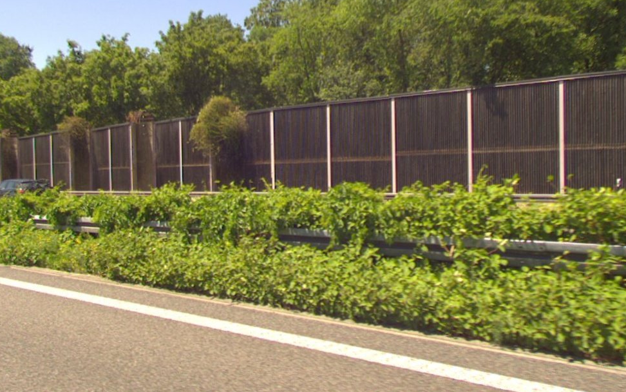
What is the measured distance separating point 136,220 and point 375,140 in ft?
72.7

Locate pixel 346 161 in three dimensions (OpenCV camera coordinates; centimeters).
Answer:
(171, -175, 3343)

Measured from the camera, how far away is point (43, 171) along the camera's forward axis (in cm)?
5313

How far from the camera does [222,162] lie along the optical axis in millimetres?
38333

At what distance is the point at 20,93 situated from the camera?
59.6m

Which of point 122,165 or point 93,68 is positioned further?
point 93,68

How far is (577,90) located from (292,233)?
20782 millimetres

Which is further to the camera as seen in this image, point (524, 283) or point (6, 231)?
point (6, 231)

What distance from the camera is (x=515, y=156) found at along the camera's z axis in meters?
27.9

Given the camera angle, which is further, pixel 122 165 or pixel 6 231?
pixel 122 165

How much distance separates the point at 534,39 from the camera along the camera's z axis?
28298mm

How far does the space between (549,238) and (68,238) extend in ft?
30.6

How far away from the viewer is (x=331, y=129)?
111ft

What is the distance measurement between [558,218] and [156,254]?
18.3ft

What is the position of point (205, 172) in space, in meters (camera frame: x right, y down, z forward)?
(-6.68, -1.42, 39.29)

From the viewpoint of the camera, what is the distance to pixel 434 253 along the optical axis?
7767mm

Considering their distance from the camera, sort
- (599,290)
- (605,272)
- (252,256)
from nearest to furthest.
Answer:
(599,290) < (605,272) < (252,256)

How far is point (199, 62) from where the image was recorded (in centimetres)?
4158

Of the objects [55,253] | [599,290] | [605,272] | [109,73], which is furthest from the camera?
[109,73]

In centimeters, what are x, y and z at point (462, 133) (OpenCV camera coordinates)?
(673, -275, 2940)

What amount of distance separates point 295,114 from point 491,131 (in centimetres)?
1121

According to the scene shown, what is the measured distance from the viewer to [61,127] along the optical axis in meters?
48.6

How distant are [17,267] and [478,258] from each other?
28.1ft
